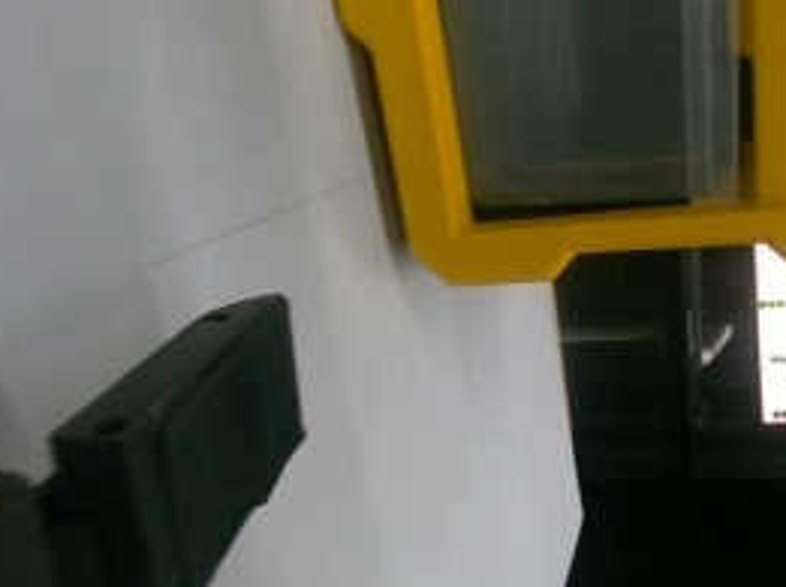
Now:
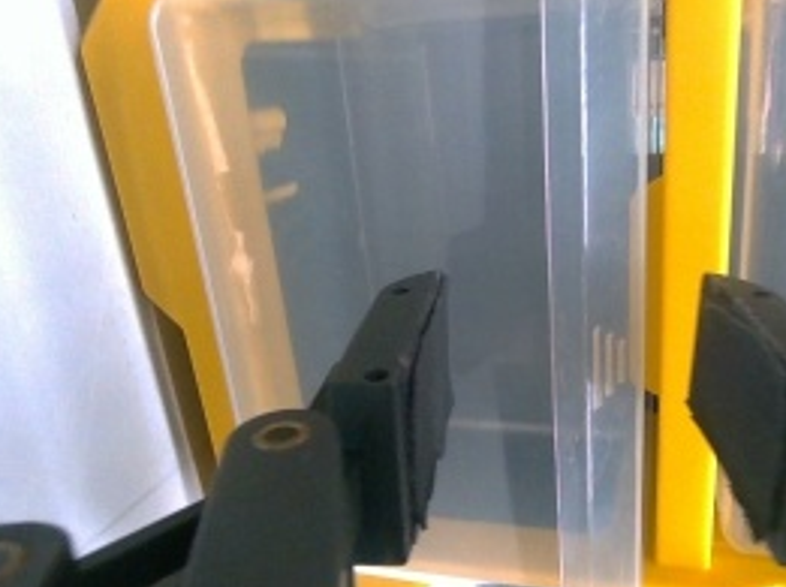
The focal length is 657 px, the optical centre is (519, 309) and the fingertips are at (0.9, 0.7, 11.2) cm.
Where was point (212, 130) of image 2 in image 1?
out of view
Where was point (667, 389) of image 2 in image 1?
[760, 49]
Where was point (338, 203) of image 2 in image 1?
out of view
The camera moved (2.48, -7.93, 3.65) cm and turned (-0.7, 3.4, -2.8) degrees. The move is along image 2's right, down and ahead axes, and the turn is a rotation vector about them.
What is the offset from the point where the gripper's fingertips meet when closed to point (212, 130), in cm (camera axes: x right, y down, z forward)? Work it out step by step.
Same point in image 1: out of view, so can't triangulate
Depth by eye ≈ 12.5 cm
Right of the camera = (x - centre x) · depth / focal length = (212 - 519) · 12.5 / 657 = -5.8 cm
Down from the camera = (y - centre y) · depth / focal length = (130 - 309) · 12.5 / 657 = -3.4 cm
From the fingertips = (right, down, depth) - fingertips = (-5.8, -3.4, 12.5) - (0.9, 0.7, 11.2) = (-6.7, -4.1, 1.3) cm
Between the fingers? no
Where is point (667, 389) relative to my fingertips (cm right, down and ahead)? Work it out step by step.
Same point in image 1: (760, 49)
Lens distortion: small
With the camera's turn undone = (760, 49) rotated by (0.7, -3.4, 2.8) degrees = (730, 56)
Parallax in y = 56 - 389 = -333 px
Pixels from centre = 56 - 309 = -253 px
Depth = (focal length · move down - pixels from centre · move ahead) / parallax = (657 · (-7.93) - (-253) · 3.65) / (-333) = (-5210.01 - (-923.45)) / (-333) = -4286.56 / (-333) = 12.9 cm
Right of the camera = (x - centre x) · depth / focal length = (667 - 519) · 12.9 / 657 = 2.9 cm
Down from the camera = (y - centre y) · depth / focal length = (389 - 309) · 12.9 / 657 = 1.6 cm
From the fingertips = (right, down, depth) - fingertips = (2.9, 1.6, 12.9) - (0.9, 0.7, 11.2) = (2.0, 0.9, 1.7) cm
Between the fingers? maybe
